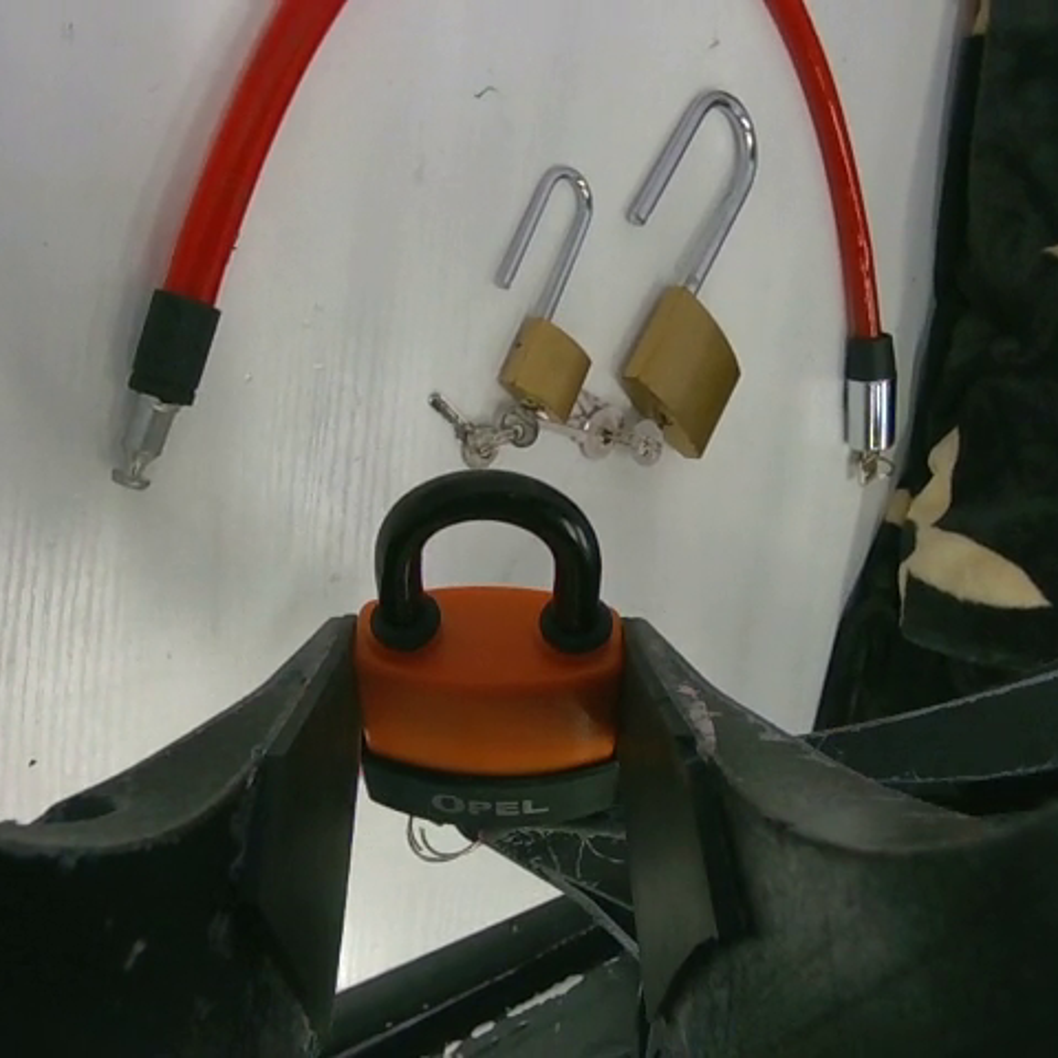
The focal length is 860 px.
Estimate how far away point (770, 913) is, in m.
0.064
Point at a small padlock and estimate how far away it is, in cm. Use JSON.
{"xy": [682, 364], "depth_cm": 33.6}
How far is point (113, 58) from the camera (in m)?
0.196
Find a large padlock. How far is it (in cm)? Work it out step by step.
Pixel: (486, 684)
Endpoints: (355, 651), (622, 651)
Apparent size = 622 - 355 = 267 px
True size ≈ 4.0 cm
Depth = focal length × true size / apparent size = 860 × 4.0 / 267 = 12.9 cm
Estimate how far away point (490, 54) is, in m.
0.266
